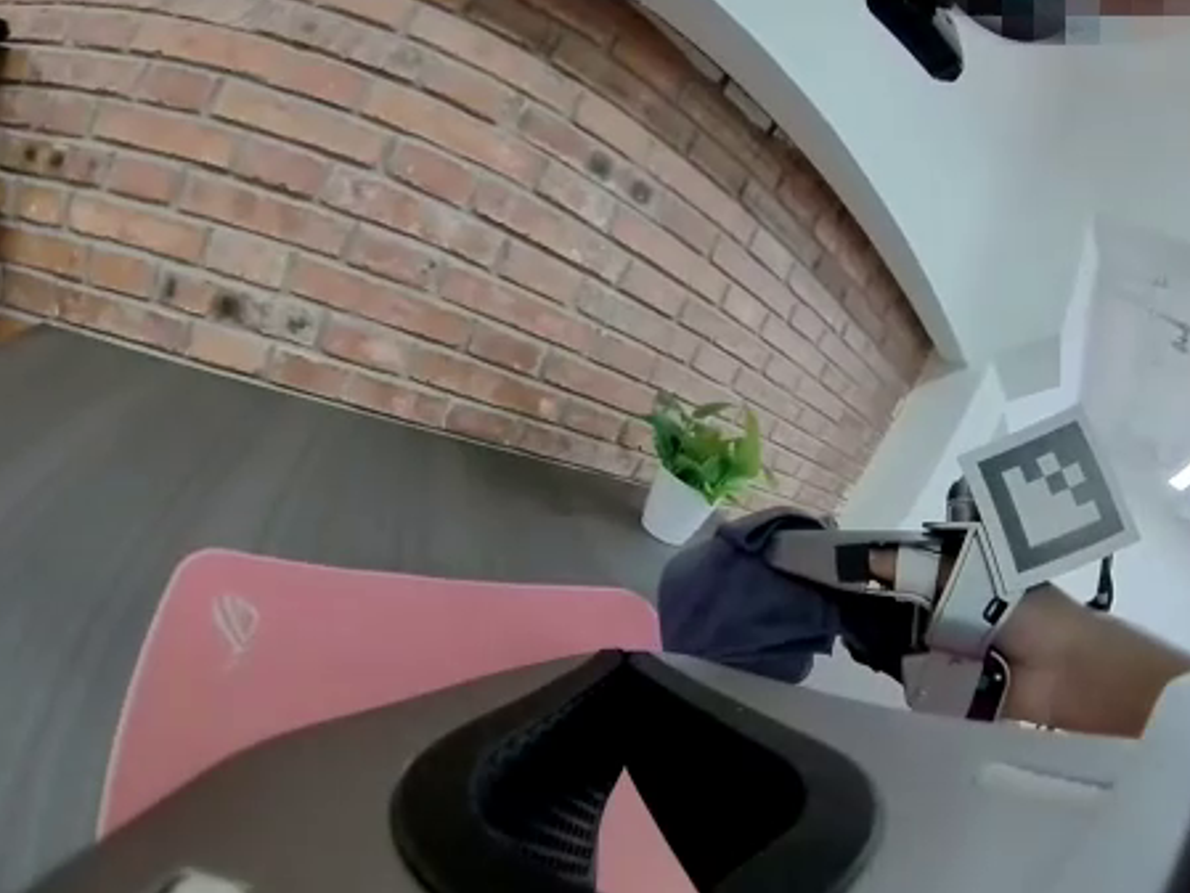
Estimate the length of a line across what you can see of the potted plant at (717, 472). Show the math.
Real size ≈ 14.4 cm
Opposite edges: (660, 468), (760, 476)
Size in pixels = sqrt((760 - 660)^2 + (476 - 468)^2) = 100 px
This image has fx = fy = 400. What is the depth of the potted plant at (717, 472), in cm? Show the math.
Distance = focal length * real size / size in pixels = 400 * 14.4 / 100 = 57.6 cm
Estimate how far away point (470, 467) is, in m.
0.508
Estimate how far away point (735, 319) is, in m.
0.699
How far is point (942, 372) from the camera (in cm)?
102.4
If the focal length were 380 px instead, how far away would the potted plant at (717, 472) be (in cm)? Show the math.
Distance = focal length * real size / size in pixels = 380 * 14.4 / 100 = 54.7 cm
